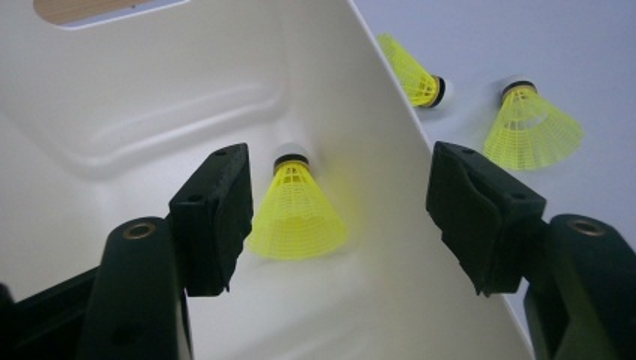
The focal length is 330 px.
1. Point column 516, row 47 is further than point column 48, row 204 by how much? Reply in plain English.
The depth gap between point column 48, row 204 and the farther point column 516, row 47 is 9.5cm.
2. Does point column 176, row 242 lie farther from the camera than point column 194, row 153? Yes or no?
no
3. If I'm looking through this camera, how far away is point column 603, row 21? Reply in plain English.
From the viewpoint of this photo, point column 603, row 21 is 34.9cm away.
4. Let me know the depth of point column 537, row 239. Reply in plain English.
Point column 537, row 239 has a depth from the camera of 7.2cm.
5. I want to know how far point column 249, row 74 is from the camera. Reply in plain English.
Along the camera's viewing axis, point column 249, row 74 is 27.3cm out.
